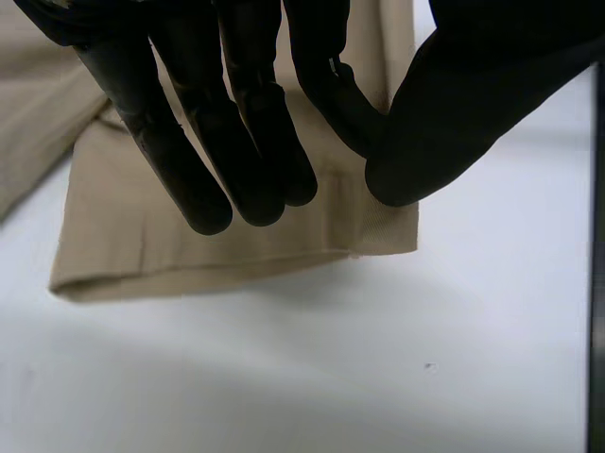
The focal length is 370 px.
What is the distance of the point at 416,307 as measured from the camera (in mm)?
334

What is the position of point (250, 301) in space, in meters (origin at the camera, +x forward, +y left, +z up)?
(0.345, 0.049, -0.067)

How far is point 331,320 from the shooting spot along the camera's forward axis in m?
0.335

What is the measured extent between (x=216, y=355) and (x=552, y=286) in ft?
1.013

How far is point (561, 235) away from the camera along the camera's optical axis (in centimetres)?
34.5

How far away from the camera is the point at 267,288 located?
1.140ft

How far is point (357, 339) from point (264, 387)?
3.60 inches

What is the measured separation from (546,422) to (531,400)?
0.018m

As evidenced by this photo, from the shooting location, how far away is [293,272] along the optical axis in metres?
0.349

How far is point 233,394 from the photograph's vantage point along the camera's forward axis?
1.049ft

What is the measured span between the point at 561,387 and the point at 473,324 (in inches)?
3.27

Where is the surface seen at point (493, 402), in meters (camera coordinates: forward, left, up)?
(0.305, -0.158, -0.144)

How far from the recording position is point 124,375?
330 millimetres

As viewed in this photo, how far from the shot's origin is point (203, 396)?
0.320 meters
